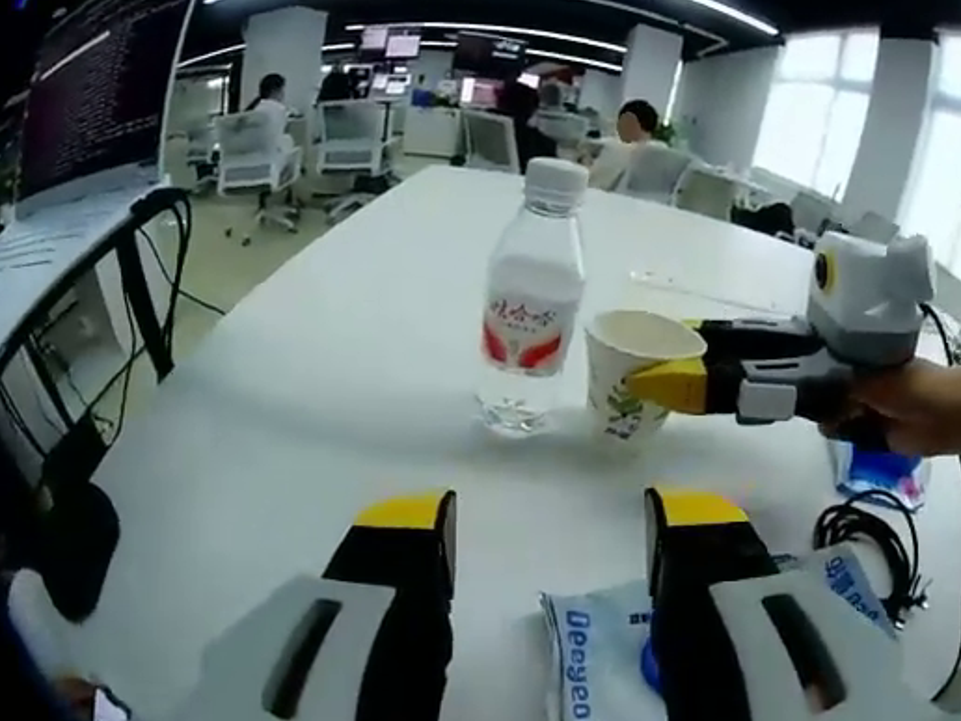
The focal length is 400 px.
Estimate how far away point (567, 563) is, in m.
0.190
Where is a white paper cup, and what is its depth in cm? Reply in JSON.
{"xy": [645, 330], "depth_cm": 26.8}
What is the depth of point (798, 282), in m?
0.725
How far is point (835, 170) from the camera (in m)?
2.531
